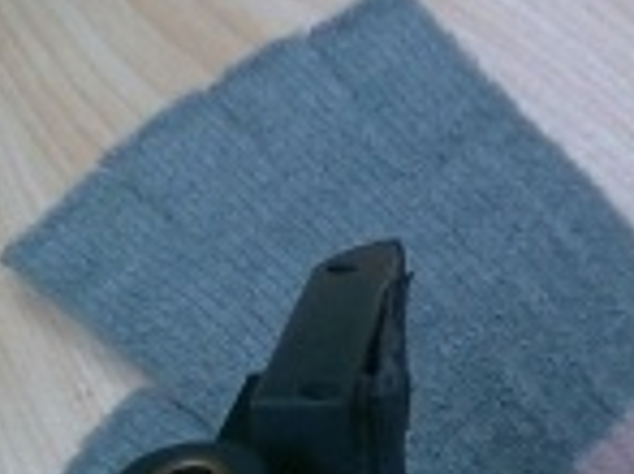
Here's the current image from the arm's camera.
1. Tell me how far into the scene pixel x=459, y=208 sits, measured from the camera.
0.176 m
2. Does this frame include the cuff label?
No
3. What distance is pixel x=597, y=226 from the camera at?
0.169 m
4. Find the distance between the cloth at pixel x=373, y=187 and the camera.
0.180 m
